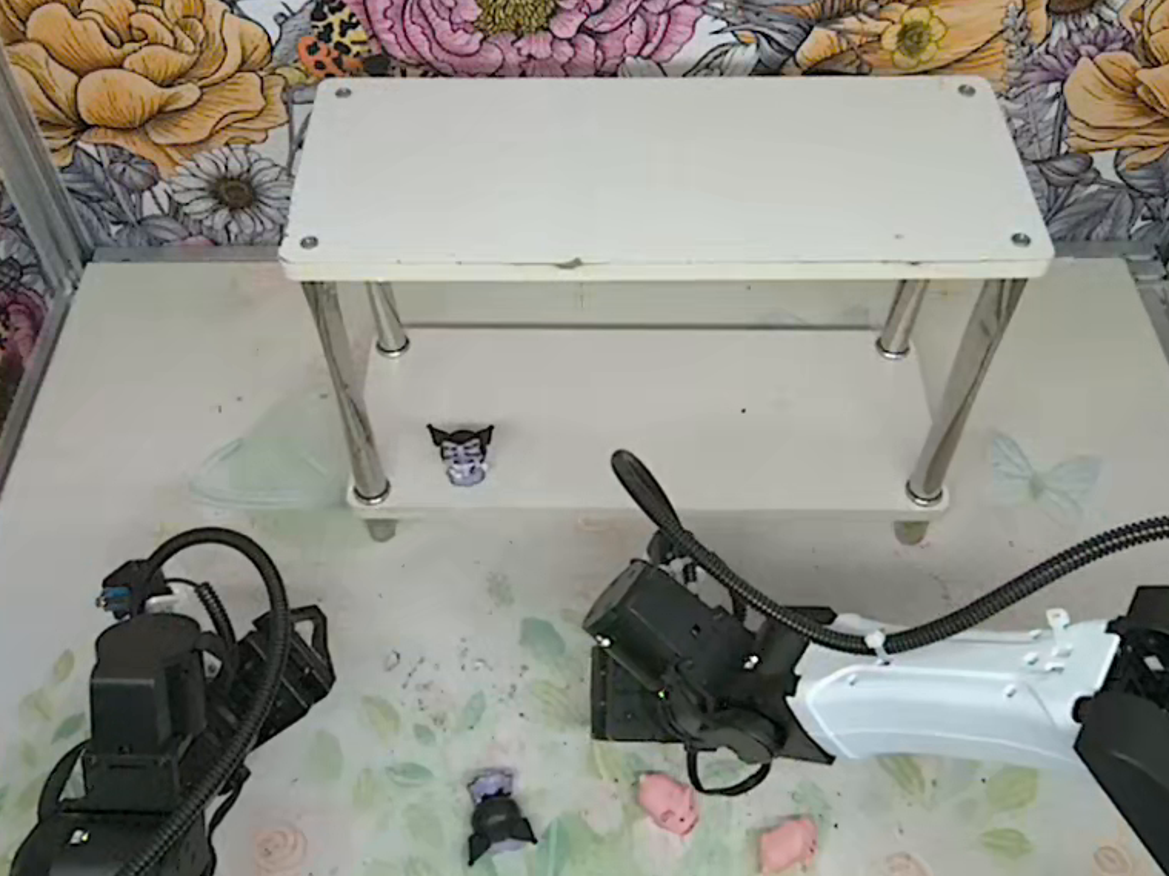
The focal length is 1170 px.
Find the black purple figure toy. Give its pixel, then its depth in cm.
(496, 819), 83.8 cm
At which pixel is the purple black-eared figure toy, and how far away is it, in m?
(465, 454), 0.927 m
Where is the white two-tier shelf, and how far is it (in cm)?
(542, 298), 117.7 cm
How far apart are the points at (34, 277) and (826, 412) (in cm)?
80.6
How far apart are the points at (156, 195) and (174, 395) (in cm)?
23.5
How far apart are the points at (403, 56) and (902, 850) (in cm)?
78.9
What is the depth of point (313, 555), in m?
1.005
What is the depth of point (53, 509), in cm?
102.4
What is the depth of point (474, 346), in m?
1.070
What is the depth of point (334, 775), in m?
0.881
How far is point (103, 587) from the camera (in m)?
0.746
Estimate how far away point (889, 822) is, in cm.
86.6
